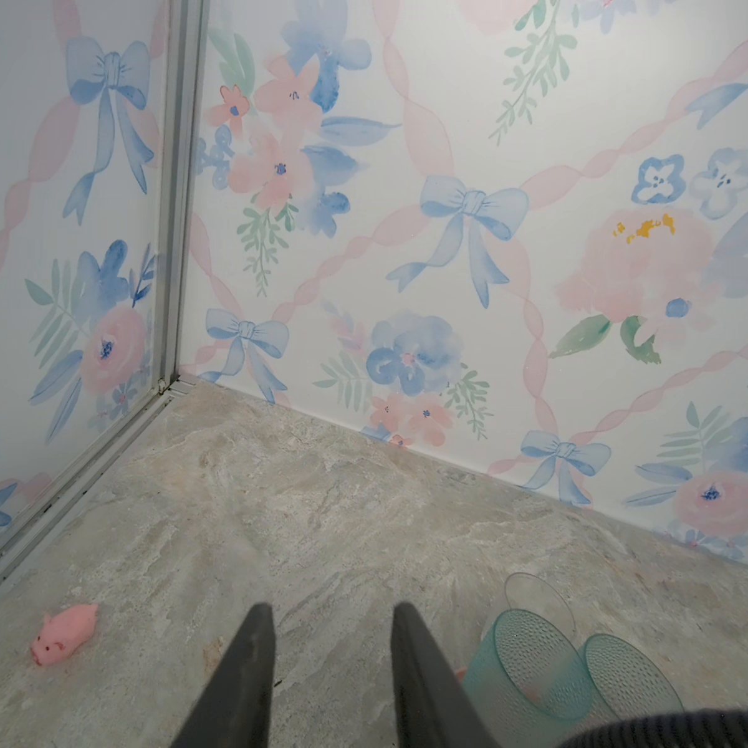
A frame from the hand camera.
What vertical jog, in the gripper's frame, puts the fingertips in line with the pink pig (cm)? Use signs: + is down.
+23.8
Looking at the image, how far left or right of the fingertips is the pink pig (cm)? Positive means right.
-22.1
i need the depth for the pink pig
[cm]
34.5
